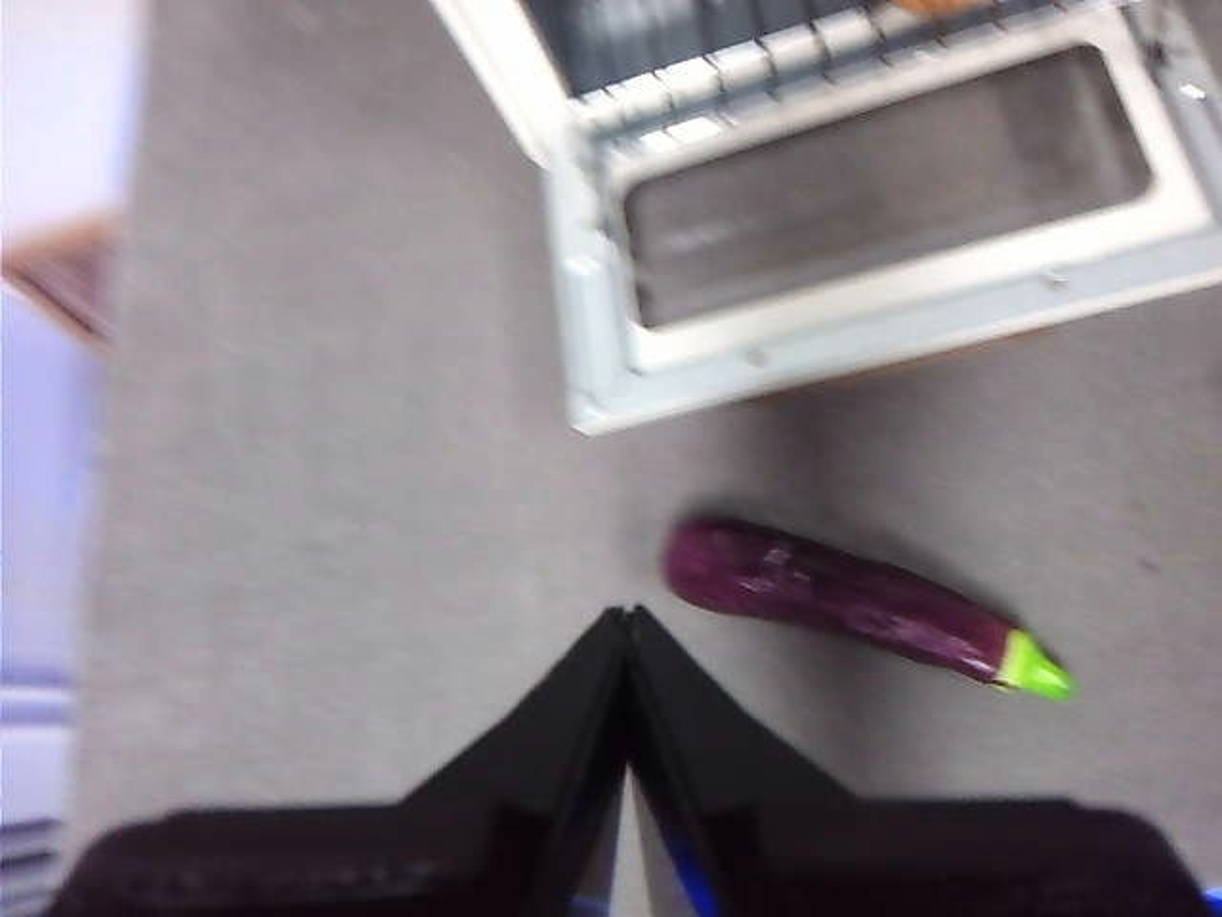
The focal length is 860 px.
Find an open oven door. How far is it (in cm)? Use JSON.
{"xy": [590, 344], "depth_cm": 40.0}
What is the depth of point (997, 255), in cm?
36.6
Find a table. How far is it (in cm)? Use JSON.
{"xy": [289, 480], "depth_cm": 49.2}
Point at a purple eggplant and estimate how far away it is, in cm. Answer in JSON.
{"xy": [841, 597], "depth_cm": 35.2}
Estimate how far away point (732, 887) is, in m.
0.06
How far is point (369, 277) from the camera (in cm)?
51.4
